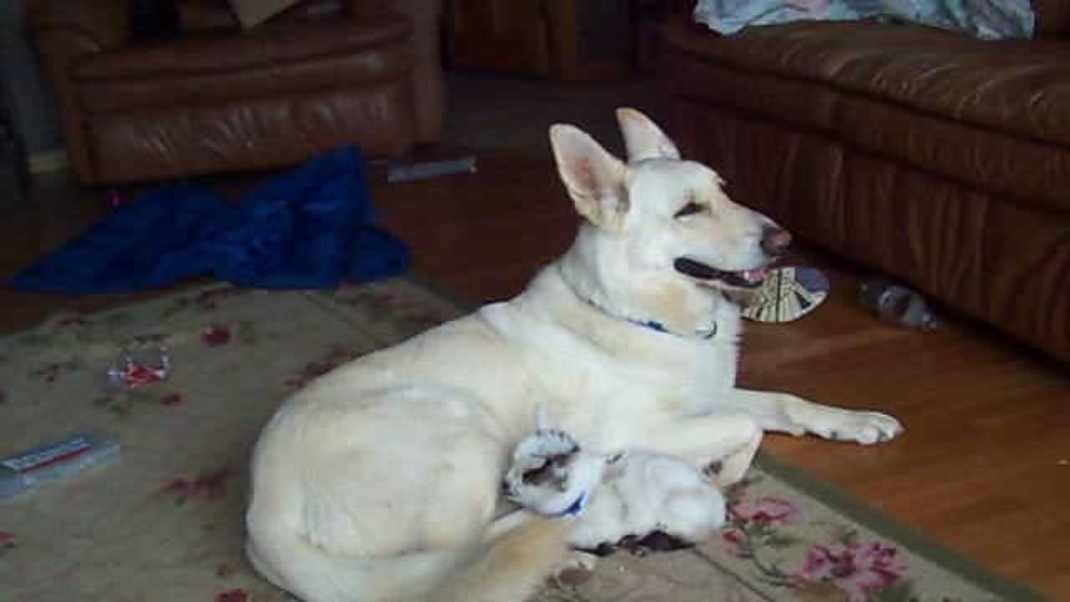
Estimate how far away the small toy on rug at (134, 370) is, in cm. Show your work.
Edges: (106, 375), (170, 359)
Real span: about 15.2 cm
Span in the image = sqrt((170 - 106)^2 + (375 - 359)^2) = 66 px
Focal length: about 1150 px
Distance = focal length * real span / span in the image = 1150 * 15.2 / 66 = 264.8 cm
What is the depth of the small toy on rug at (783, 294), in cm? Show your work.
Edges: (741, 306), (829, 282)
Real span: about 21.6 cm
Span in the image = sqrt((829 - 741)^2 + (306 - 282)^2) = 91 px
Distance = focal length * real span / span in the image = 1150 * 21.6 / 91 = 273.0 cm
